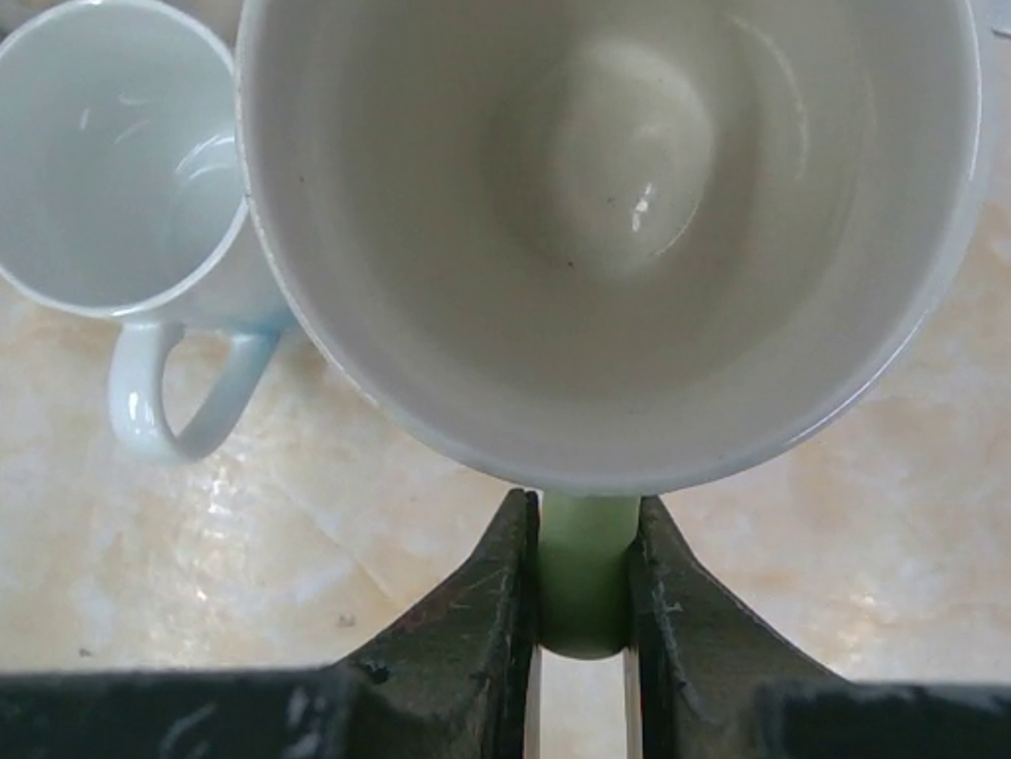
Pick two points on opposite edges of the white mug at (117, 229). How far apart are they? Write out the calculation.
True size ~ 12.7 cm
Edges: (65, 2), (171, 459)
Apparent size = sqrt((171 - 65)**2 + (459 - 2)**2) = 469 px
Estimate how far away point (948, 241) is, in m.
0.086
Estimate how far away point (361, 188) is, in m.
0.099
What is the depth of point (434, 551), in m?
0.305
